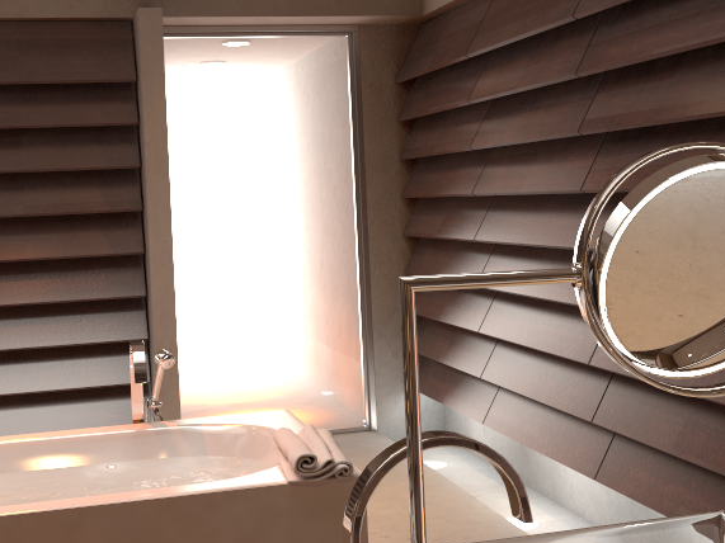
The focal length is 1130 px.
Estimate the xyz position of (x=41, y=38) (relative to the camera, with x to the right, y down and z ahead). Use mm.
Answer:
(-1409, -1021, 4858)

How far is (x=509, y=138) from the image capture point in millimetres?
4216

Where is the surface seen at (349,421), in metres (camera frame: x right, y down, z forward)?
(-0.06, 0.74, 5.60)

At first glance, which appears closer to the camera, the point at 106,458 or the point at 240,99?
the point at 106,458

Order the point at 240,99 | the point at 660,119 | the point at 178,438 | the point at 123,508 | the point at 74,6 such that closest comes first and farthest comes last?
1. the point at 123,508
2. the point at 660,119
3. the point at 178,438
4. the point at 74,6
5. the point at 240,99

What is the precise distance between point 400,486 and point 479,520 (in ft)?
1.85

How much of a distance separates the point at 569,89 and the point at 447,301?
58.7 inches

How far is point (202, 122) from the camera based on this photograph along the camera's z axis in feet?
17.4

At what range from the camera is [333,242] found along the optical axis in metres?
5.52

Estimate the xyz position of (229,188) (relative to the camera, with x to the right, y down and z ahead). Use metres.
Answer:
(-0.64, -0.40, 5.37)

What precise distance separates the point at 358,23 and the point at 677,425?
9.37ft

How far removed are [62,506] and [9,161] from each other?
8.45 ft

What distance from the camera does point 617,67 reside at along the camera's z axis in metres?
3.61

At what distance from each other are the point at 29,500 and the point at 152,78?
227 cm

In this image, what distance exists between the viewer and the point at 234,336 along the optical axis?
5.42 metres

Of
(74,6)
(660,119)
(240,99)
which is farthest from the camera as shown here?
(240,99)

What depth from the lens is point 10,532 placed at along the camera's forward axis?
2.51 metres

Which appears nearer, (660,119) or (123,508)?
(123,508)

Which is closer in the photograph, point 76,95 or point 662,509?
point 662,509

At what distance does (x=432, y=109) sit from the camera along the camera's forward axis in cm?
502

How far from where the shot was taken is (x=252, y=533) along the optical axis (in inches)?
105

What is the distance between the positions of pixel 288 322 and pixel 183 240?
651mm

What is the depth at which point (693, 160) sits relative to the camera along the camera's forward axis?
791 millimetres
